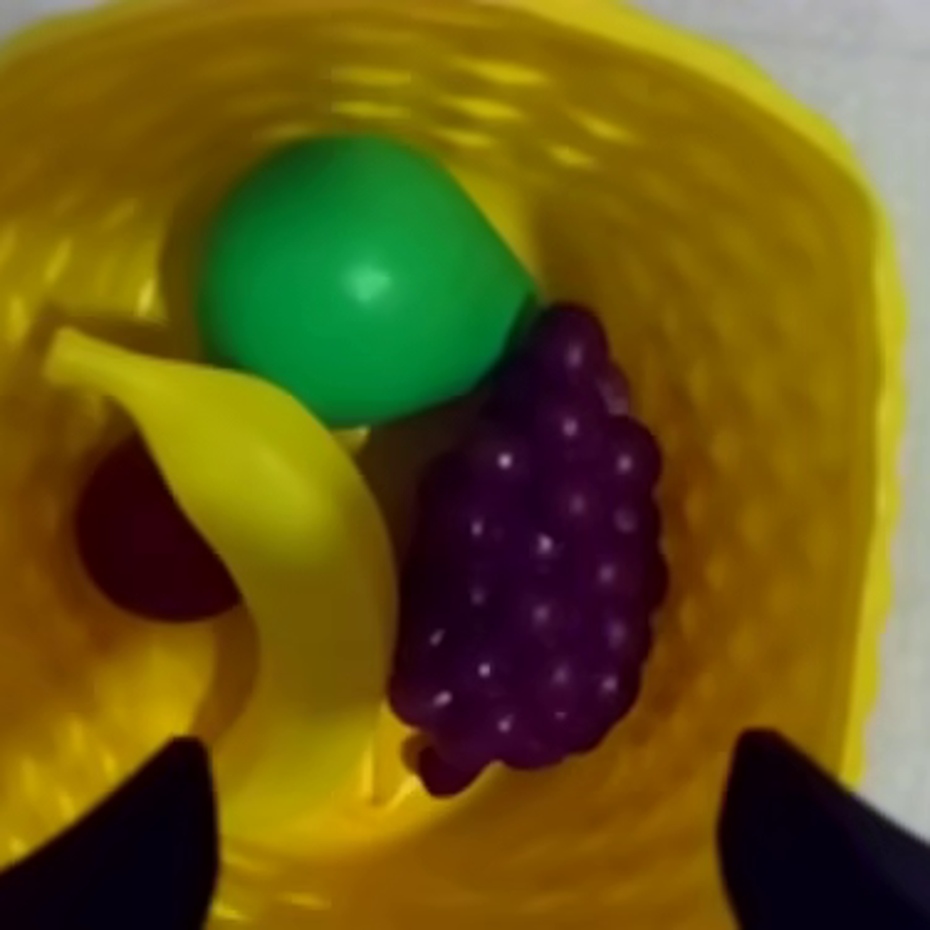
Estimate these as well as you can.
<question>If you stood where the camera is, facing the same way, which way, right or left, would you turn your head to look straight at the yellow banana at pixel 278,533?</question>
<answer>left</answer>
<question>With the photo rotated by one half turn, is the small red fruit at pixel 139,533 to the left or right of the green pear at pixel 347,270?</question>
<answer>right</answer>
<question>In a 1x2 grid whose cells are indexed by increasing x, which cell contains the yellow banana at pixel 278,533, column 1 or column 0?</question>
<answer>column 0</answer>
